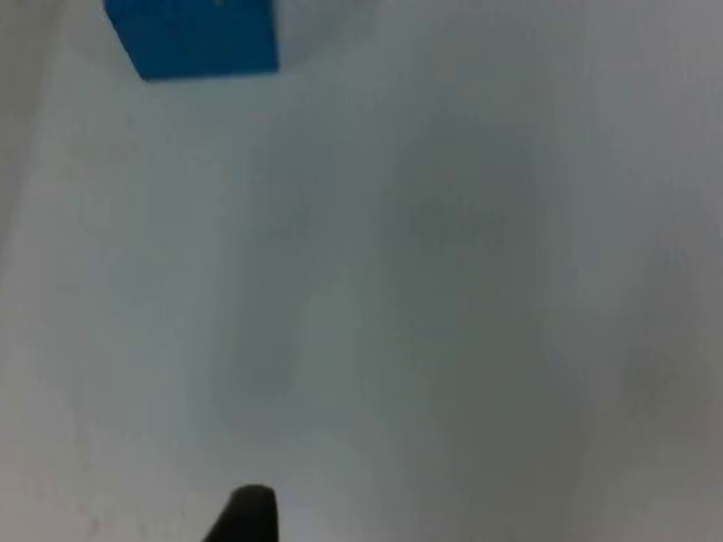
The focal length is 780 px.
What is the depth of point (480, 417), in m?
0.26
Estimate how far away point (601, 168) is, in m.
0.28
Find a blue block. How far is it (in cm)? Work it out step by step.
Pixel: (174, 39)
Edges: (121, 40), (274, 40)
Span in pixels = 274 − 121 = 153 px
Physical span ≈ 5.0 cm
Depth = focal length × physical span ÷ span in pixels = 780 × 5.0 ÷ 153 = 25.5 cm
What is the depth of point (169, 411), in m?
0.26
